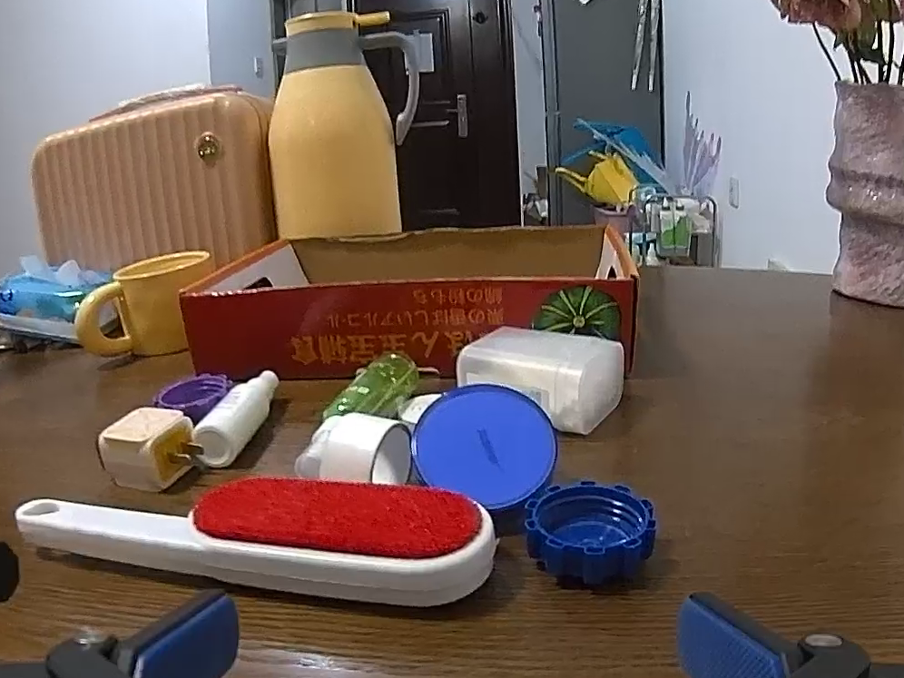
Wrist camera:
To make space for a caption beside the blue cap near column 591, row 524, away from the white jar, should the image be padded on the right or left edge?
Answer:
Right
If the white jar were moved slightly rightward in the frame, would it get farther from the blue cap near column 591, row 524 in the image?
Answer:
No
